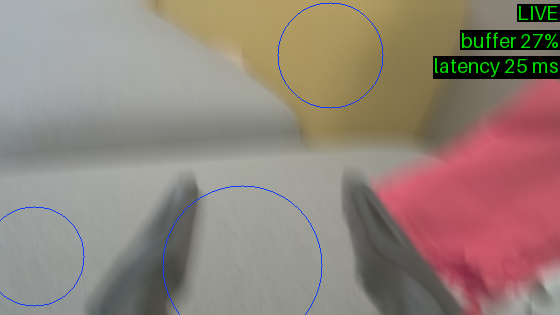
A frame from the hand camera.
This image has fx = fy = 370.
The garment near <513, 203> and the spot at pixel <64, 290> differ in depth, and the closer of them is the spot at pixel <64, 290>.
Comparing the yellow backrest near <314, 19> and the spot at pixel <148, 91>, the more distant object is the yellow backrest near <314, 19>.
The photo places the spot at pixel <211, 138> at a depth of 0.64 meters.
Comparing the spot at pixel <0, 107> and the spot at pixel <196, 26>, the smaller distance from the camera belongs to the spot at pixel <0, 107>.
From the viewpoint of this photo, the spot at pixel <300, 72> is 0.84 meters away.
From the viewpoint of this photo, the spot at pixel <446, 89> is 0.91 meters away.
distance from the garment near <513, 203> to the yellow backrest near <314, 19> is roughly 0.60 meters
